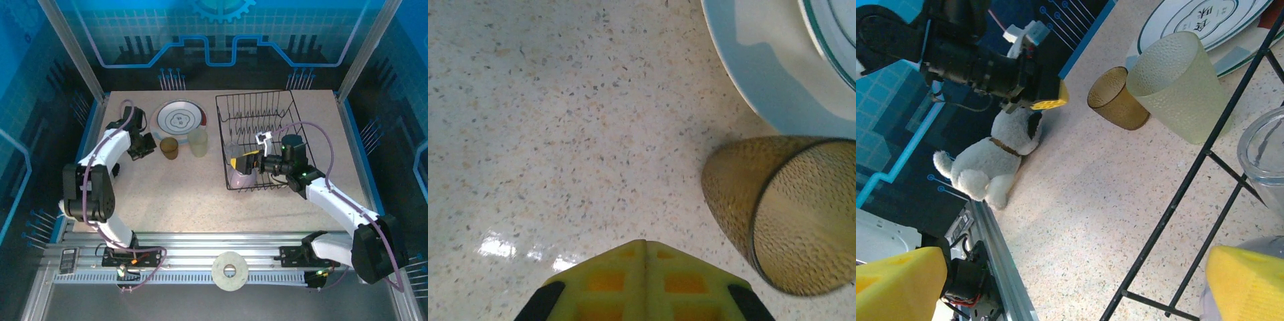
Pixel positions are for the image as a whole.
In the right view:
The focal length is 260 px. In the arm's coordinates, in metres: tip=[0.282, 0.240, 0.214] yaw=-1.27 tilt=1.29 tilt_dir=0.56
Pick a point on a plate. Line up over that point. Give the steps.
Plate: pixel (1204, 26)
Spot straight below the gripper: (1210, 317)
Error right in the image ≈ 0.105 m (measured parallel to the ground, though from here the point appears left of the landing spot)
Error up in the image ≈ 0.355 m
Image right, in the arm's axes = (cos(yaw), sin(yaw)) = (cos(-1.27), sin(-1.27)) = (0.296, -0.955)
Image up, in the arm's axes = (-sin(yaw), cos(yaw)) = (0.955, 0.296)
Move = error right * image right + error up * image up = 0.105 * (0.296, -0.955) + 0.355 * (0.955, 0.296) = (0.370, 0.005) m
Target = tip + move = (0.282, 0.240) + (0.370, 0.005) = (0.652, 0.245) m
Length of the move = sqrt(0.370^2 + 0.005^2) = 0.370 m
Lined up to begin with (within 0.02 m)? 0.370 >= 0.02, so no
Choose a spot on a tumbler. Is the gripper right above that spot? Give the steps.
Tumbler: pixel (1180, 87)
Spot straight below the gripper: (1210, 317)
Error right in the image ≈ 0.048 m (measured parallel to the ground, though from here the point appears left of the landing spot)
Error up in the image ≈ 0.174 m
Image right, in the arm's axes = (cos(yaw), sin(yaw)) = (cos(-1.27), sin(-1.27)) = (0.296, -0.955)
Image up, in the arm's axes = (-sin(yaw), cos(yaw)) = (0.955, 0.296)
Move = error right * image right + error up * image up = 0.048 * (0.296, -0.955) + 0.174 * (0.955, 0.296) = (0.180, 0.006) m
Target = tip + move = (0.282, 0.240) + (0.180, 0.006) = (0.462, 0.246) m
Length of the move = sqrt(0.180^2 + 0.006^2) = 0.180 m
Lined up (within 0.02 m)? 0.180 >= 0.02, so no
